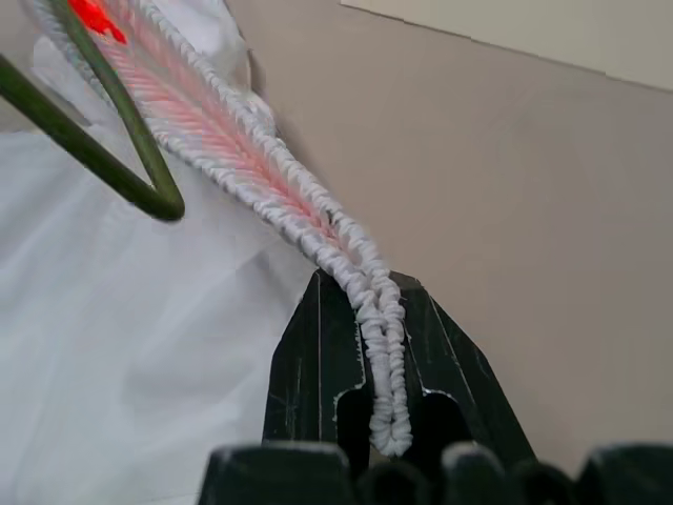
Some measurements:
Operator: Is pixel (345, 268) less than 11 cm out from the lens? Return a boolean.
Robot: True
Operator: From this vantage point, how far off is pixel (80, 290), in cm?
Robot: Roughly 17.5 cm.
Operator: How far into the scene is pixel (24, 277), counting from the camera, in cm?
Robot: Roughly 18.2 cm.
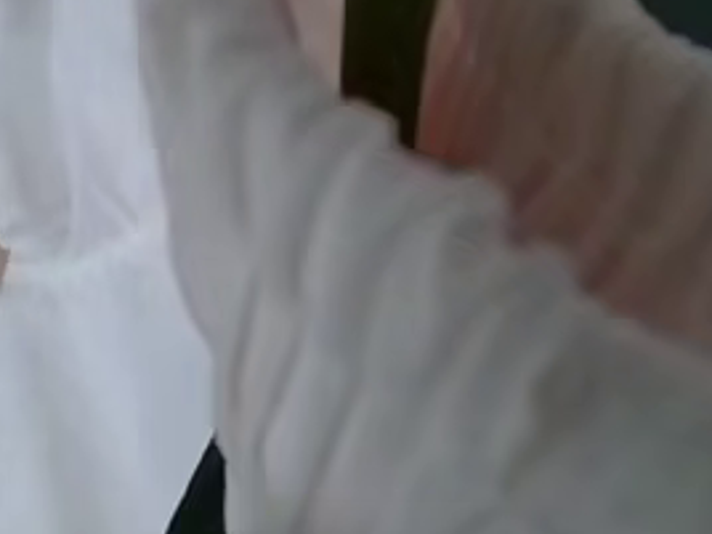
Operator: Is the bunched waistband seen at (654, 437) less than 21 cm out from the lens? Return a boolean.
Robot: True
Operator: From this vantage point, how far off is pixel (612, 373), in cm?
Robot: Roughly 9.9 cm.
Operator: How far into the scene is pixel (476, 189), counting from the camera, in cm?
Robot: Roughly 10.9 cm.
